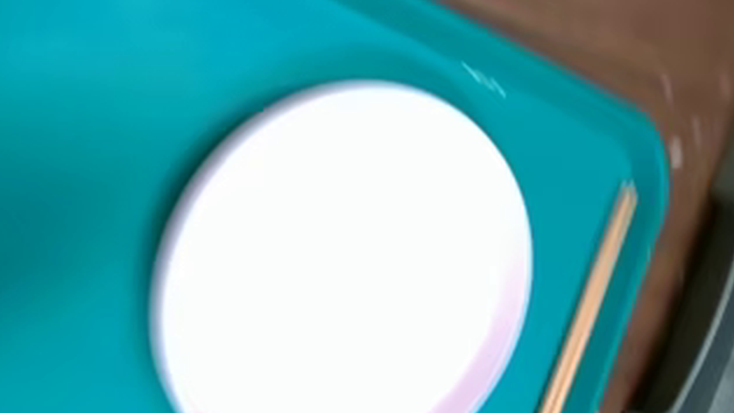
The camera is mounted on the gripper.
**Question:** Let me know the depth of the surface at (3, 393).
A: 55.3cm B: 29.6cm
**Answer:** B: 29.6cm

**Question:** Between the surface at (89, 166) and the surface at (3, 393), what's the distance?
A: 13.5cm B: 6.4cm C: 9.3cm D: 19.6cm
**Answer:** C: 9.3cm

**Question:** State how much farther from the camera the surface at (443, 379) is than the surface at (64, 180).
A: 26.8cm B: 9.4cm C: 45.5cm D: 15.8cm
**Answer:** B: 9.4cm

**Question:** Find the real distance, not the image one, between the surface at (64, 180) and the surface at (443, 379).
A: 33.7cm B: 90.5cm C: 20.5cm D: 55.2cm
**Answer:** C: 20.5cm

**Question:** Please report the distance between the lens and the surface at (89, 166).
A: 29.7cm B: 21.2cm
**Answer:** A: 29.7cm

